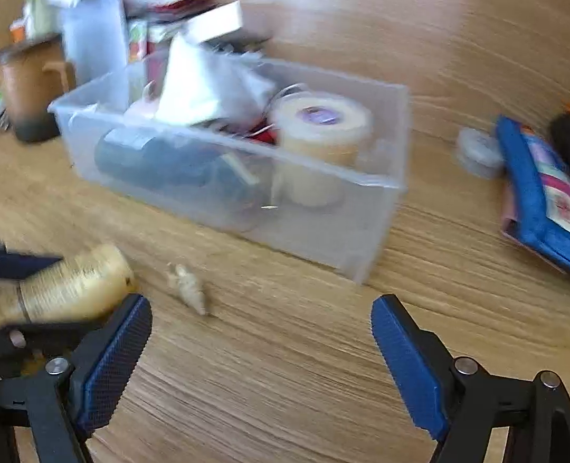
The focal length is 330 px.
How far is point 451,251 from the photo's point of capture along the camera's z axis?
0.23 m

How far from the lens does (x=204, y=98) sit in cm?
22.4

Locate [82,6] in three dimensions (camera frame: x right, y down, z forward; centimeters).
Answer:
(-24.3, -27.4, 26.9)

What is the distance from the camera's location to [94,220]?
0.700 feet

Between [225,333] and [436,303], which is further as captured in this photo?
[436,303]

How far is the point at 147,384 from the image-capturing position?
0.457 ft

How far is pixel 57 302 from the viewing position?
13.4 cm

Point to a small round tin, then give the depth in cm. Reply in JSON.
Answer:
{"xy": [476, 152], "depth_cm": 30.1}

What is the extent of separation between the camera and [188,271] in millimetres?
179

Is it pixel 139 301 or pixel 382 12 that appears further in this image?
pixel 382 12

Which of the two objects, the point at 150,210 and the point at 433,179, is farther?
the point at 433,179

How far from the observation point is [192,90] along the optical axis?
0.22 meters

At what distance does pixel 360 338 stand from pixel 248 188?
0.344ft

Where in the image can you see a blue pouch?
(550, 207)

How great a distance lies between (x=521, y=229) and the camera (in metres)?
0.20

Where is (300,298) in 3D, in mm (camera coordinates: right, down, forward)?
(9, 39, 189)

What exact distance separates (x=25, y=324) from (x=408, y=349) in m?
0.15

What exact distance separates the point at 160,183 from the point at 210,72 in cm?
9.5

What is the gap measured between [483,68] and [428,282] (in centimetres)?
26.2
